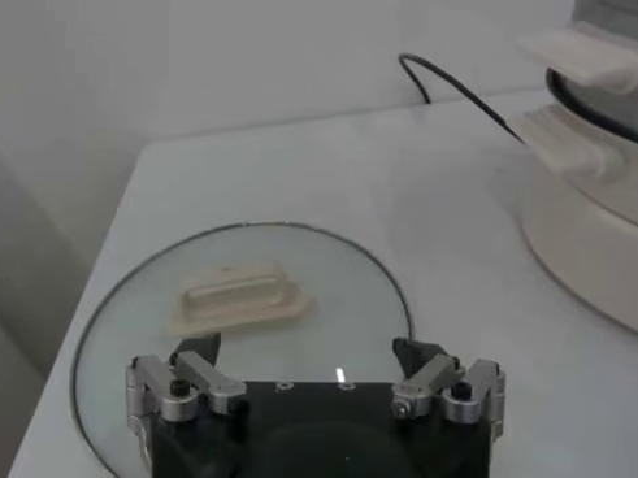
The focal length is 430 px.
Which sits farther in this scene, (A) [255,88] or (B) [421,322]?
(A) [255,88]

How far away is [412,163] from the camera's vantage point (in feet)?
1.737

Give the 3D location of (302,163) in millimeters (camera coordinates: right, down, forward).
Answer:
(-22, -97, 547)

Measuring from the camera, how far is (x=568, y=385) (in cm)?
29.7

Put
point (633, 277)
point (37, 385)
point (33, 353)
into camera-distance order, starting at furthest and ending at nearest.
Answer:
point (33, 353) → point (37, 385) → point (633, 277)

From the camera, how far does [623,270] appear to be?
1.009ft

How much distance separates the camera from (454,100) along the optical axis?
2.181 ft

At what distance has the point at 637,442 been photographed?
0.871 feet

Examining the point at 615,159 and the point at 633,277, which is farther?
the point at 633,277

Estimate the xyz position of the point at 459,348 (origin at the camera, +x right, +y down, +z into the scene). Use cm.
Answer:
(10.3, 8.1, 32.4)

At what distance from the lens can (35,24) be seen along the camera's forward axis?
49.9 centimetres

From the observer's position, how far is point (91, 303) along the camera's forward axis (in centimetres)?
37.7

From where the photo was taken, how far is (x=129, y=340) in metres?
0.340

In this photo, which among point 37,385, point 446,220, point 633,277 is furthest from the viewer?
point 37,385

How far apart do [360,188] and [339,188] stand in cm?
2.4

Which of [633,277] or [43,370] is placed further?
[43,370]

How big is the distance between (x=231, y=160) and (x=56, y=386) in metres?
0.346

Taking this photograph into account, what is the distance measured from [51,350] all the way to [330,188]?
2.288 ft

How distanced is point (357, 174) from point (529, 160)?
7.86 inches

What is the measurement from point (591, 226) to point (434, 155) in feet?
0.810

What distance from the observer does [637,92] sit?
0.253m

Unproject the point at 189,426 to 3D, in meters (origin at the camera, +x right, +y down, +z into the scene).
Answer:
(-0.045, 0.065, 0.143)

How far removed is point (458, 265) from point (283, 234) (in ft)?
0.549
